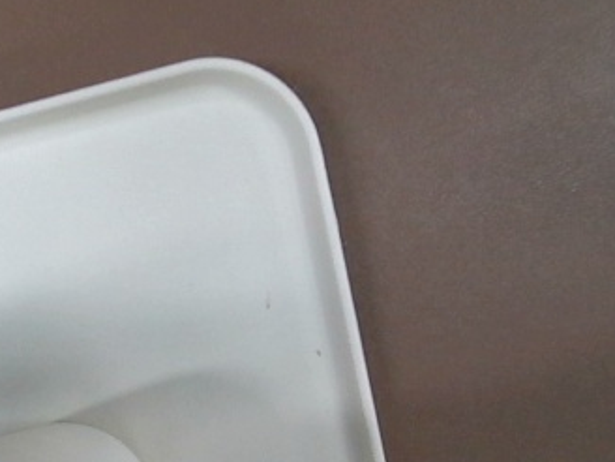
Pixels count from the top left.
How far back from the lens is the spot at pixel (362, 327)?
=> 231 millimeters
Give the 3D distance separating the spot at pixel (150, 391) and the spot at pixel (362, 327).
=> 70 millimeters
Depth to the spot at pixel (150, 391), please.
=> 226 millimeters
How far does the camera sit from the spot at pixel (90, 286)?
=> 227 millimeters
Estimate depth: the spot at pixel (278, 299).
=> 228 millimeters
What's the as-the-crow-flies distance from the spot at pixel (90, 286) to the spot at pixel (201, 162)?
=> 53 millimeters
